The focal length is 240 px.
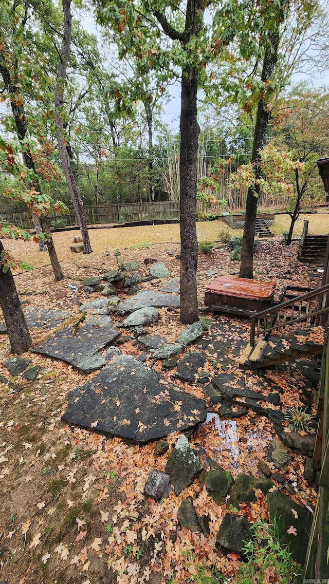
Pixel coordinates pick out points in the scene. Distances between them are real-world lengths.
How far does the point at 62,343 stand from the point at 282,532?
453 cm

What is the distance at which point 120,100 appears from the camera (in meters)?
3.50

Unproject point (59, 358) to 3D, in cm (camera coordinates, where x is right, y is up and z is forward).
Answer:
(-208, -131, 467)

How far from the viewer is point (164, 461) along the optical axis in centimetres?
291

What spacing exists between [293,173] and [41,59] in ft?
31.7

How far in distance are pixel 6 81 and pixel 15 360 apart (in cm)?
633

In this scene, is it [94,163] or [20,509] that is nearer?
[20,509]

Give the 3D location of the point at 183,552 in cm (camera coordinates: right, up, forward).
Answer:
(17, -240, 217)

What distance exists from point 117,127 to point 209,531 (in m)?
24.7

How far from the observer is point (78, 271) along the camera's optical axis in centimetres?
896

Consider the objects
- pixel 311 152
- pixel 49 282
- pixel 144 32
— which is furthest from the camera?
pixel 311 152

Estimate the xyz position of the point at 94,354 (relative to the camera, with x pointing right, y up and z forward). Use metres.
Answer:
(-1.40, -1.24, 4.70)

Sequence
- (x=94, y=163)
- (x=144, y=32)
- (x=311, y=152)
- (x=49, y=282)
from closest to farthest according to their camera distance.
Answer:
(x=144, y=32), (x=49, y=282), (x=311, y=152), (x=94, y=163)

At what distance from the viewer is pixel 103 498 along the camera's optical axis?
2.60 meters

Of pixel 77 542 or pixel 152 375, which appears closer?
pixel 77 542

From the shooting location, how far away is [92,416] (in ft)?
11.4

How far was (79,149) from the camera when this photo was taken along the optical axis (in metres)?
17.4

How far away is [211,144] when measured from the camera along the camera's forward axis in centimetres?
1828

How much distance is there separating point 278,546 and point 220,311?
439cm

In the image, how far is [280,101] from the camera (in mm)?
5801

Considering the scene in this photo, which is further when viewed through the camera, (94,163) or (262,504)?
(94,163)

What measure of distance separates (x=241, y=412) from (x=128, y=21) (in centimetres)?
521

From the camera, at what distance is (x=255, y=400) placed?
143 inches
